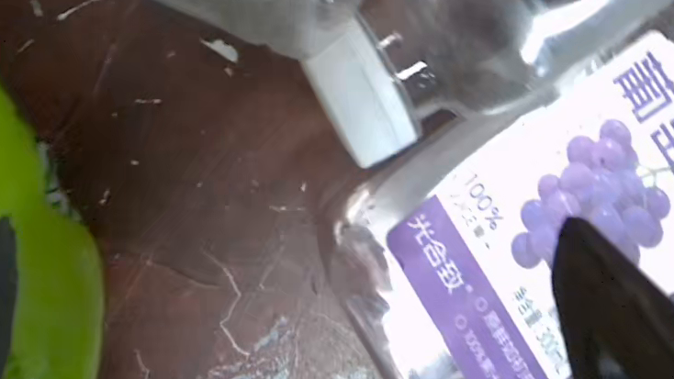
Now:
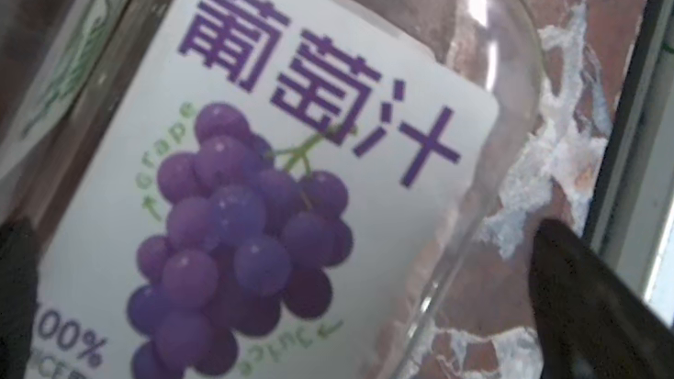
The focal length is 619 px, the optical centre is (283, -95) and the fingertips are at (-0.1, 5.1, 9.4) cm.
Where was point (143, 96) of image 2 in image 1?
[588, 94]
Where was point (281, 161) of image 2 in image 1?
[640, 171]
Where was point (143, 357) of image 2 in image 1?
[521, 240]
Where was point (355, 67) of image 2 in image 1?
out of view
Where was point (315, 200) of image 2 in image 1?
[650, 203]
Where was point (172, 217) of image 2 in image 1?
[566, 170]
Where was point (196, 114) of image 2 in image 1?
[604, 120]
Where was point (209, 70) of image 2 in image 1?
[623, 100]
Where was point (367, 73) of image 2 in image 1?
out of view
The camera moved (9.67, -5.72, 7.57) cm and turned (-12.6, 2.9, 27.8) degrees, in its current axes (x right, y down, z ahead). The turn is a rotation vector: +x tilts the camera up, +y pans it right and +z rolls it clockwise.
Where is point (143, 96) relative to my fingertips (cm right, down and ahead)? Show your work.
Match in image 1: (588, 94)
Lens distortion: small
With the camera's turn undone = (588, 94) rotated by (12.6, -2.9, -27.8) degrees = (565, -193)
Disparity in x = 565 - 143 = 422 px
Pixels from centre = 565 - 283 = 282 px
Depth = (focal length * move right - pixels from centre * move ahead) / disparity = (619 * 9.67 - 282 * 7.57) / 422 = (5985.73 - 2134.74) / 422 = 3850.99 / 422 = 9.1 cm
Right of the camera ≈ -2.1 cm
Down from the camera ≈ 2.6 cm
Offset = (right, down, depth) - fingertips = (-2.1, 2.6, 9.1) - (-0.1, 5.1, 9.4) = (-2.0, -2.5, -0.3) cm
Between the fingers? no
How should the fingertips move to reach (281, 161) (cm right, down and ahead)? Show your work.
Match in image 1: (640, 171)
Lens distortion: small
With the camera's turn undone = (640, 171) rotated by (12.6, -2.9, -27.8) degrees = (634, -151)
Disparity in x = 634 - 281 = 353 px
Pixels from centre = 634 - 283 = 351 px
Depth = (focal length * move right - pixels from centre * move ahead) / disparity = (619 * 9.67 - 351 * 7.57) / 353 = (5985.73 - 2657.07) / 353 = 3328.66 / 353 = 9.4 cm
Right of the camera ≈ 0.0 cm
Down from the camera ≈ 3.6 cm
Offset = (right, down, depth) - fingertips = (0.0, 3.6, 9.4) - (-0.1, 5.1, 9.4) = (0.1, -1.5, 0.0) cm
Between the fingers? maybe
